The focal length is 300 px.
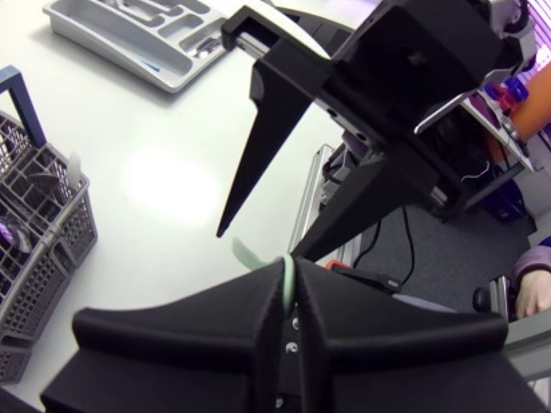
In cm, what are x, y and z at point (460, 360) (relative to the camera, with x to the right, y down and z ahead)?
(3.0, 2.6, 3.8)

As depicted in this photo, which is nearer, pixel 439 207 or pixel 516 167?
pixel 439 207

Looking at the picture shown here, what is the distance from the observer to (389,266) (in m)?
1.428

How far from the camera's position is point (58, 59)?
1.261ft

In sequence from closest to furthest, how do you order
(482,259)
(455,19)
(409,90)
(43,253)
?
(455,19) < (409,90) < (43,253) < (482,259)

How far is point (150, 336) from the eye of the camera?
1.58 inches

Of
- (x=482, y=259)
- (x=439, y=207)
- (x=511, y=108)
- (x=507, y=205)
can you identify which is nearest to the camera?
(x=439, y=207)

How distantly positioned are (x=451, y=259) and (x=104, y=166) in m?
1.915

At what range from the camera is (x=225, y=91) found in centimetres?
50.7

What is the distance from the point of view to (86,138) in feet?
1.166

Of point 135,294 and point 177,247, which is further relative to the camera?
point 177,247

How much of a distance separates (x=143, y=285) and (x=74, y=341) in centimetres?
10.8

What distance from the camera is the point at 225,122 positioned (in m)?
0.473

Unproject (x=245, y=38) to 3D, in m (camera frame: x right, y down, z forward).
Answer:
(-0.016, -0.086, 0.138)

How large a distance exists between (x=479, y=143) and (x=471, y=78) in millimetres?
1764

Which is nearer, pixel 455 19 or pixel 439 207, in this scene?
pixel 455 19

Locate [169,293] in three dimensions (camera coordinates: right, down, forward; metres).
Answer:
(-0.120, 0.099, 0.319)

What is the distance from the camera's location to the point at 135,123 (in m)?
0.400

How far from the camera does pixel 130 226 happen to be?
33.4 cm

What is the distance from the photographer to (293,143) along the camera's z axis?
51.3 cm

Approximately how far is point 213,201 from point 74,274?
0.670ft

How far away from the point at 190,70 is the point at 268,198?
253mm

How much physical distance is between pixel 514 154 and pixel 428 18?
1688mm
